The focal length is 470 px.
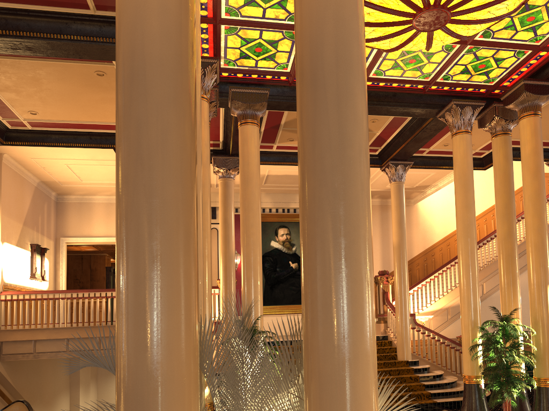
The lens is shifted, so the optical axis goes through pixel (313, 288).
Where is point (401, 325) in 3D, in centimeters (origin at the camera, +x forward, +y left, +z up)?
(1145, -224, -90)

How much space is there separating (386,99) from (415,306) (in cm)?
617

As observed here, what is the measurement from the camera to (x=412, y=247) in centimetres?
1718

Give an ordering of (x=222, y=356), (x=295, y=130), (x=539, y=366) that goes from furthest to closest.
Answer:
(x=295, y=130) → (x=539, y=366) → (x=222, y=356)

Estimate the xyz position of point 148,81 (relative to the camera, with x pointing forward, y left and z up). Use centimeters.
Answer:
(197, 70, 88)

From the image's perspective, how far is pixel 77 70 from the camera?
7522mm

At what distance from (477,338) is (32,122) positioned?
31.4 ft

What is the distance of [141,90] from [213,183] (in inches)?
503

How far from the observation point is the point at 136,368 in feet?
6.21

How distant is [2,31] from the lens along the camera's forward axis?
6086 mm

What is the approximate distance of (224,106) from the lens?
328 inches

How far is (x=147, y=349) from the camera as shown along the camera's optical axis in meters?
1.90

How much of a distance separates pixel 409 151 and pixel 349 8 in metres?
9.23

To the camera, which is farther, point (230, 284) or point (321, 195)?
point (230, 284)

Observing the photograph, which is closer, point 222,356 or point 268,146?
point 222,356

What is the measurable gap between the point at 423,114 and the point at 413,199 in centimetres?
836

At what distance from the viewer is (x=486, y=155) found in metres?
12.3

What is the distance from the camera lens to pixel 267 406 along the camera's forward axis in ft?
8.68

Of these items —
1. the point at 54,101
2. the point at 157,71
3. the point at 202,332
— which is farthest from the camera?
the point at 54,101

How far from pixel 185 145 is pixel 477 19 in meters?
5.33

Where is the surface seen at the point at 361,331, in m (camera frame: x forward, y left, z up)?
(2.09, -0.23, -0.19)

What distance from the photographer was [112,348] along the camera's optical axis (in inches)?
92.7

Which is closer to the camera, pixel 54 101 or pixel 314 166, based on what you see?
pixel 314 166
